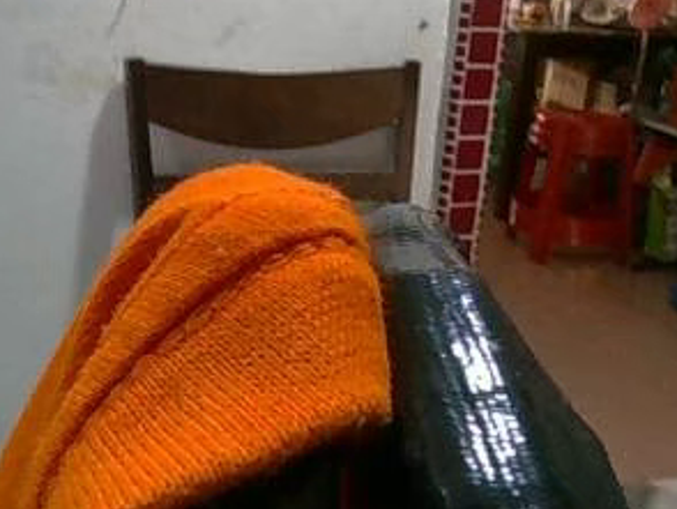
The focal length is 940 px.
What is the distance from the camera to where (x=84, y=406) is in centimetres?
6.3

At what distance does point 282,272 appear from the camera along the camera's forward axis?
2.69 inches

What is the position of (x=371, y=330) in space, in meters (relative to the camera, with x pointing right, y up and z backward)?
(0.002, -0.005, -0.068)

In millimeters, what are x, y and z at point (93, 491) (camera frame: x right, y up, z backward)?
(-16, -15, -59)

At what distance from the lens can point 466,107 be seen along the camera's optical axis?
1.320 m

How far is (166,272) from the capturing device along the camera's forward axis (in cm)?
6.9

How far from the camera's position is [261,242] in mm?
69

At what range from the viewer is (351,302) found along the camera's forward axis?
0.068 m

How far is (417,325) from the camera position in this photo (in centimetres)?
6.9

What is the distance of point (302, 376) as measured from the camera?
63mm

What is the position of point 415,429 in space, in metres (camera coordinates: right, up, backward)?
(0.005, -0.011, -0.063)

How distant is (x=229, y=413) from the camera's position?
6.1 centimetres
